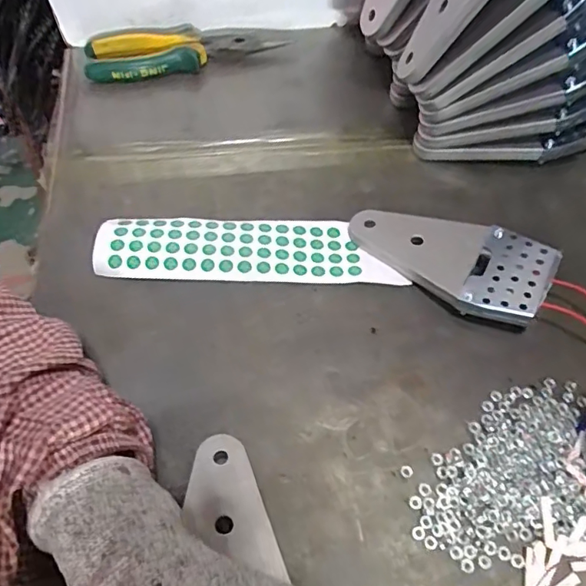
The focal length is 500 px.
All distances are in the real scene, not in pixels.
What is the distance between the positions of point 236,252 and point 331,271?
70 mm

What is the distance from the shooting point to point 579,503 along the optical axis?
28.0 centimetres

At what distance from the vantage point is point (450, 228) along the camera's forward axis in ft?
1.176

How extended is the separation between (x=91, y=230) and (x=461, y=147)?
29.8cm

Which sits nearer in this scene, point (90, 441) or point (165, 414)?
point (90, 441)

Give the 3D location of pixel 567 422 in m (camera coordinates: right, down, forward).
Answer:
(0.166, 0.079, 0.306)

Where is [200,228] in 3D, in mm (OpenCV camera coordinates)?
(-69, -47, 369)

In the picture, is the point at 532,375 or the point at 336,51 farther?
the point at 336,51

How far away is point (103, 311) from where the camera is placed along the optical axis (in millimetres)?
337

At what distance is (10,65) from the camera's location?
523 millimetres

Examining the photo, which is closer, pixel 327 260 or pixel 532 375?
pixel 532 375

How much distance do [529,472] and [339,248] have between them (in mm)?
188

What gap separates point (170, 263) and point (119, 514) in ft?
0.628

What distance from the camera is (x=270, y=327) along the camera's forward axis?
1.096 ft

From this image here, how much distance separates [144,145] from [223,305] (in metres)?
0.173

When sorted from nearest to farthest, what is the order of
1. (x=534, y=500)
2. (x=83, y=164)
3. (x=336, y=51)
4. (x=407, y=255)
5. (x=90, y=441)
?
(x=90, y=441)
(x=534, y=500)
(x=407, y=255)
(x=83, y=164)
(x=336, y=51)

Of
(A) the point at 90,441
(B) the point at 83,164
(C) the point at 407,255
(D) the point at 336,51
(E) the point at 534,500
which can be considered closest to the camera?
(A) the point at 90,441

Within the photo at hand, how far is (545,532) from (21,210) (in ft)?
5.158

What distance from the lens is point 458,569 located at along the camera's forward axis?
0.264 metres

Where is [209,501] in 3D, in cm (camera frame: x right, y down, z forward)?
(-4.5, 11.1, 26.0)

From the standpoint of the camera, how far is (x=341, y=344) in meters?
0.331

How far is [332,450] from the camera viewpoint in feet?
0.967

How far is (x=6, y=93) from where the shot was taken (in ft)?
1.866
